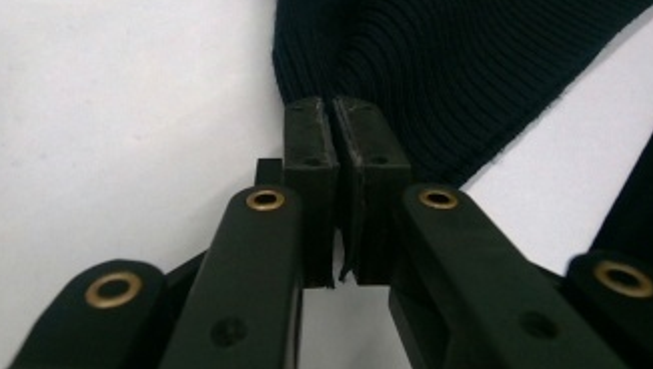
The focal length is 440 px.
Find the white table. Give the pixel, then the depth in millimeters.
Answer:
(49, 73), 131 millimeters

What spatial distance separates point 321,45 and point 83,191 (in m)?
0.080

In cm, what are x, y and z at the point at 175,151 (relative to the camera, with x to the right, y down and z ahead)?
(-4.3, -0.9, 12.2)

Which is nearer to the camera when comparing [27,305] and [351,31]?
[27,305]

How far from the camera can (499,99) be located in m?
0.142

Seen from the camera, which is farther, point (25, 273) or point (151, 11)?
point (151, 11)

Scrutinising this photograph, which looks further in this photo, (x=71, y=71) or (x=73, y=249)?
(x=71, y=71)

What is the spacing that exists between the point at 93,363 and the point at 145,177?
0.245ft

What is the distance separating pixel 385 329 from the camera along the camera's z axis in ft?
0.373

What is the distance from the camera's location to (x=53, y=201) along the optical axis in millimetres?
110

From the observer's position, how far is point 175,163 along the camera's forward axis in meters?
0.120

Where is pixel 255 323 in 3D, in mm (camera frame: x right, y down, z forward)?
(-9, 17, 53)

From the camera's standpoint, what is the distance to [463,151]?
0.130 metres

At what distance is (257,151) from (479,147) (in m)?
0.066

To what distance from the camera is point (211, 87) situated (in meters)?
0.135

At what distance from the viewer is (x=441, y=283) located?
0.208 ft

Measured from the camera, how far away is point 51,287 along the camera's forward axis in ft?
0.328

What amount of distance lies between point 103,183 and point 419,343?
90mm
